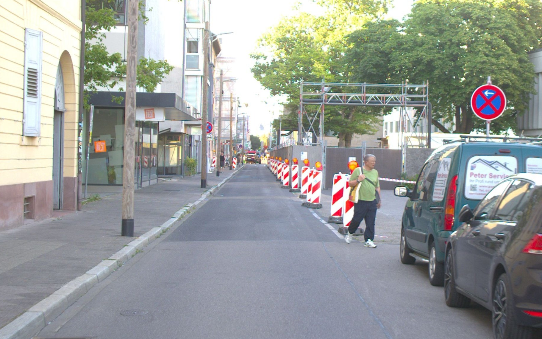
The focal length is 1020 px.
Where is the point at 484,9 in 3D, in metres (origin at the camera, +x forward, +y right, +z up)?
(71.31, 14.91, 11.10)

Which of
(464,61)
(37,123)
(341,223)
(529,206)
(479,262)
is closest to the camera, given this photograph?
(529,206)

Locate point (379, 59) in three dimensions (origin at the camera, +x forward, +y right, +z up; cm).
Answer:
(7237, 767, 775)

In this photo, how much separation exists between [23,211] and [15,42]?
3.10 m

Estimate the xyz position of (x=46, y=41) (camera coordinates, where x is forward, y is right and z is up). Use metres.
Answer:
(19.78, -4.35, 2.47)

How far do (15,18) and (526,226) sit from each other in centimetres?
1220

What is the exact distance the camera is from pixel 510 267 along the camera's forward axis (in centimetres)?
844

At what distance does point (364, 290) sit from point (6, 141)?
8.12 m

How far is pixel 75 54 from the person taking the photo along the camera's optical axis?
23.8 meters

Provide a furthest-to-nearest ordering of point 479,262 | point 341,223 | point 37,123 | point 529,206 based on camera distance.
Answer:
point 341,223, point 37,123, point 479,262, point 529,206

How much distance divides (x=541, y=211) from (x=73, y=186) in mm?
18223

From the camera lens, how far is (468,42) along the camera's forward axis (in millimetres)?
70421

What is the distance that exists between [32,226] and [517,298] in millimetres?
12939

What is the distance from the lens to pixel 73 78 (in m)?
24.5

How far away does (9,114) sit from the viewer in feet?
57.8

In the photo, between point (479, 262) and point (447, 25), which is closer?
point (479, 262)

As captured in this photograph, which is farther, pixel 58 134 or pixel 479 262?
pixel 58 134

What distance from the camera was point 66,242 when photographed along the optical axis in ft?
54.2

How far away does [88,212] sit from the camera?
24477 millimetres

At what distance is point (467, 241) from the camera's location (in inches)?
408

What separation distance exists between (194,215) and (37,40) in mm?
8579

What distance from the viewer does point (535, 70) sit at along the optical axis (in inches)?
2764

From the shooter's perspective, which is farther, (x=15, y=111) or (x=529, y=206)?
(x=15, y=111)
